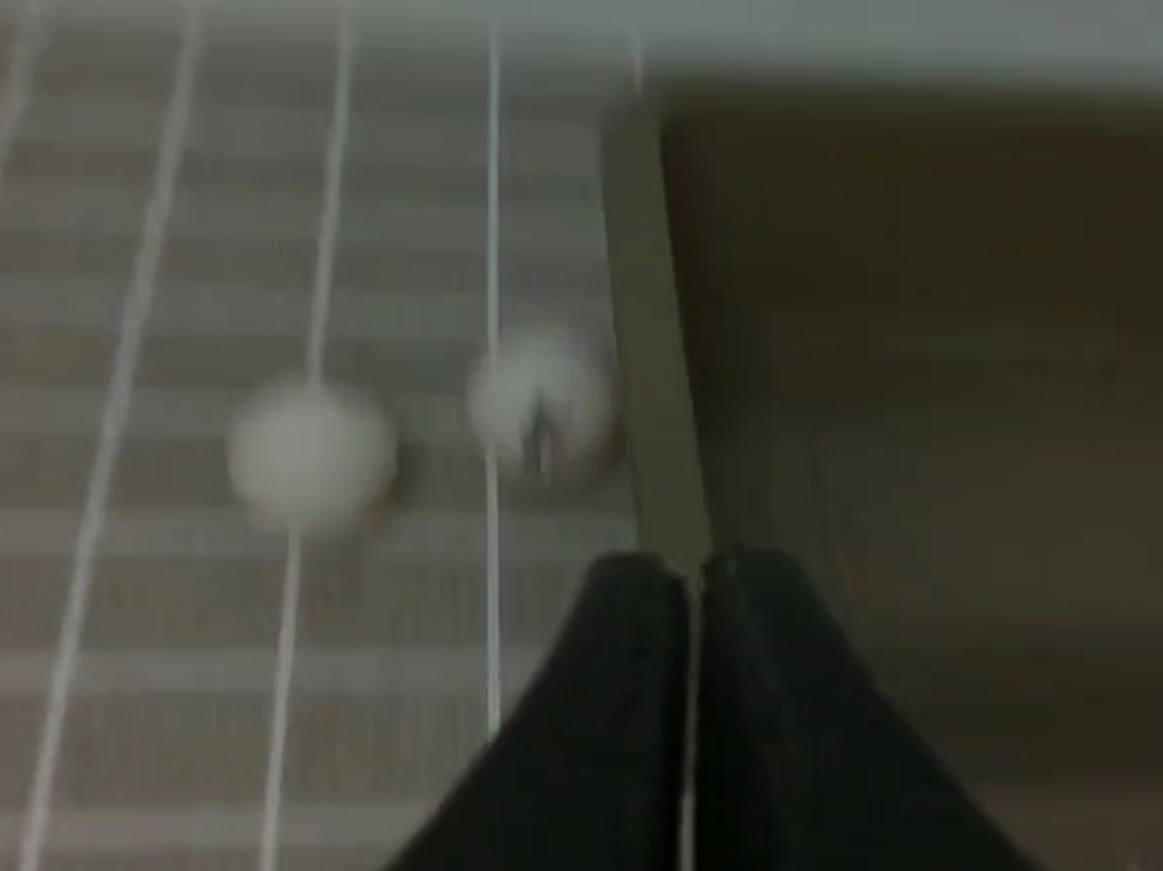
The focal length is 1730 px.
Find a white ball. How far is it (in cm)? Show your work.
Location: (309, 440)
Endpoints: (228, 442), (392, 475)
Size in the image = sqrt((392 - 228)**2 + (475 - 442)**2) = 167 px
True size ~ 4.0 cm
Distance = focal length * true size / size in the image = 1730 * 4.0 / 167 = 41.4 cm
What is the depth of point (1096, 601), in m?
0.43
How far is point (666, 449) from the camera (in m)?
0.34
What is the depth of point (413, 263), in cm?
48.6
